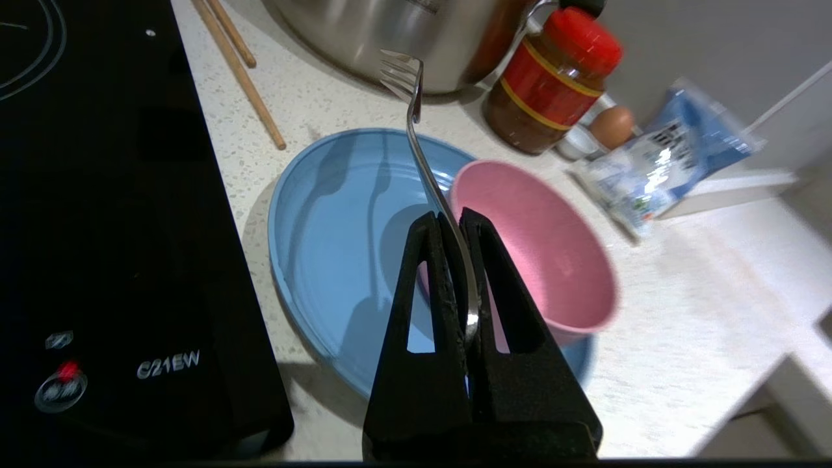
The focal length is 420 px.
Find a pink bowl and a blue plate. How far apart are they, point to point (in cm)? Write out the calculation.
Pink bowl: at (550, 241), depth ≈ 27.8 cm
Blue plate: at (348, 199), depth ≈ 25.5 cm
Difference in the image plane ≈ 13.2 cm
Depth difference = 27.8 - 25.5 = 2.3 cm
Total distance = √(difference in the image plane² + depth difference²) = √(13.2² + 2.3²) = 13.4 cm
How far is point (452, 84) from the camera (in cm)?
37.5
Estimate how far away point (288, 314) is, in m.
0.20
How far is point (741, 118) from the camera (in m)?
0.38
